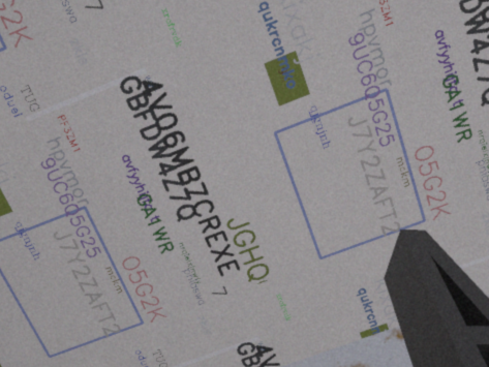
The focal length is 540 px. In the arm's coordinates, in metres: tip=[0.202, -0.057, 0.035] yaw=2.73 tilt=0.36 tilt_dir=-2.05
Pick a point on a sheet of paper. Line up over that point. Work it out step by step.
Sheet of paper: at (178, 135)
Spot straight below the gripper: (155, 148)
Gap right in the picture: about 0.008 m
Gap up in the picture: about 0.005 m
Picture right, in the arm's axes = (cos(yaw), sin(yaw)) = (cos(2.73), sin(2.73)) = (-0.916, 0.400)
Picture up, in the arm's axes = (-sin(yaw), cos(yaw)) = (-0.400, -0.916)
Move = gap right * picture right + gap up * picture up = 0.008 * (-0.916, 0.400) + 0.005 * (-0.400, -0.916) = (-0.009, -0.001) m
Goal = tip + move = (0.202, -0.057) + (-0.009, -0.001) = (0.193, -0.058) m
Length of the move = sqrt((-0.009)^2 + (-0.001)^2) = 0.009 m
Lined up already (within 0.02 m)? 0.009 < 0.02, so yes
